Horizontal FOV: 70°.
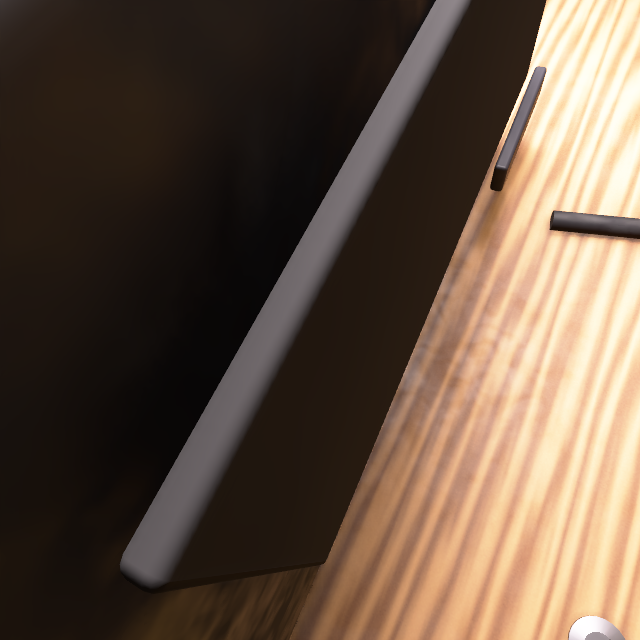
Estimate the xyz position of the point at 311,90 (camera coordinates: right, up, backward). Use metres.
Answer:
(-0.003, 0.071, -0.143)

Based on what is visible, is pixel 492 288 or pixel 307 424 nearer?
pixel 307 424

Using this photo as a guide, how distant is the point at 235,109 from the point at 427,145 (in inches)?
3.34

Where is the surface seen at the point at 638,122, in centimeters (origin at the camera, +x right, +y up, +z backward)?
(46.3, 28.7, -66.8)

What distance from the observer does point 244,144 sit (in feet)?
0.40

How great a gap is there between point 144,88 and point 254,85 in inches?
1.48

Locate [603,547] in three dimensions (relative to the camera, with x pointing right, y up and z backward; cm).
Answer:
(27.6, -22.1, -44.8)

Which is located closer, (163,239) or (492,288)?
(163,239)

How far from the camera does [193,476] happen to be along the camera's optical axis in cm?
9.9

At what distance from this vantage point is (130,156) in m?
0.09

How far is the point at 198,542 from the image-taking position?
0.10 metres

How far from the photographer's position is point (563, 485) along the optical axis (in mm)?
477

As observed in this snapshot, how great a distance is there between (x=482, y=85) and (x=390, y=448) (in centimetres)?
39.1

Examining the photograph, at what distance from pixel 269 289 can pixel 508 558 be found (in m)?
0.44

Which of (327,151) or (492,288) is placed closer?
(327,151)

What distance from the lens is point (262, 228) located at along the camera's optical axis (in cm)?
14.3

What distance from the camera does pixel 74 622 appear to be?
0.12 m

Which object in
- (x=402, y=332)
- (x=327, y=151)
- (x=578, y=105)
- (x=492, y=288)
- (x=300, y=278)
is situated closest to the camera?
(x=300, y=278)

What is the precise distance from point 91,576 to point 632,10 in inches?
41.59

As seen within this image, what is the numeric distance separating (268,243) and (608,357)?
0.52 metres

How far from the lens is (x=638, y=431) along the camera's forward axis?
19.21 inches

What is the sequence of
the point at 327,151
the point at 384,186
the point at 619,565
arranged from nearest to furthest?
1. the point at 384,186
2. the point at 327,151
3. the point at 619,565

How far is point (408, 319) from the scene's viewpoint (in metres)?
0.27
